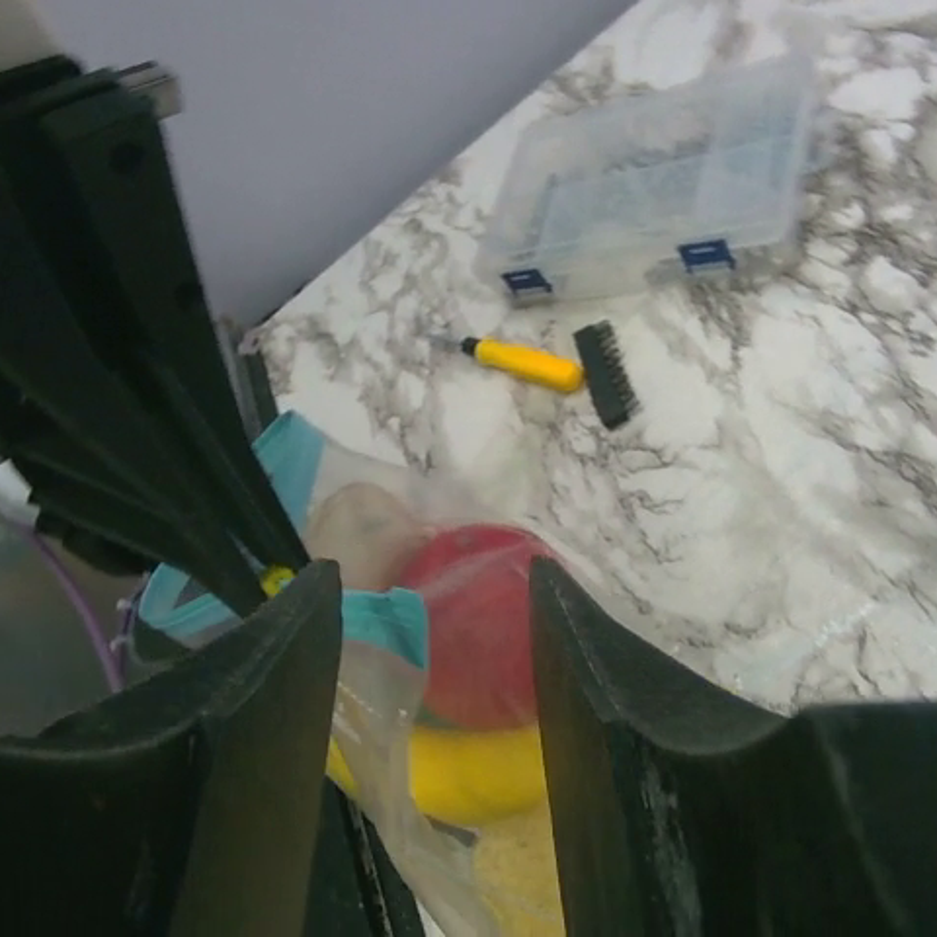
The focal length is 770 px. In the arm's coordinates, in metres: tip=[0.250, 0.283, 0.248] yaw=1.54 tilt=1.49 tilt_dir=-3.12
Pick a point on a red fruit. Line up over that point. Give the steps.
Red fruit: at (469, 574)
Spot straight below the gripper: (749, 793)
Gap right in the image ≈ -0.047 m
Gap up in the image ≈ 0.052 m
Image right, in the arm's axes = (cos(yaw), sin(yaw)) = (cos(1.54), sin(1.54)) = (0.031, 1.000)
Image up, in the arm's axes = (-sin(yaw), cos(yaw)) = (-1.000, 0.031)
Move = gap right × image right + gap up × image up = -0.047 × (0.031, 1.000) + 0.052 × (-1.000, 0.031) = (-0.053, -0.045) m
New position = tip + move = (0.250, 0.283) + (-0.053, -0.045) = (0.197, 0.238) m
Distance to move = √((-0.053)² + (-0.045)²) = 0.070 m
Lined up to begin with (within 0.02 m)? 0.070 ≥ 0.02, so no
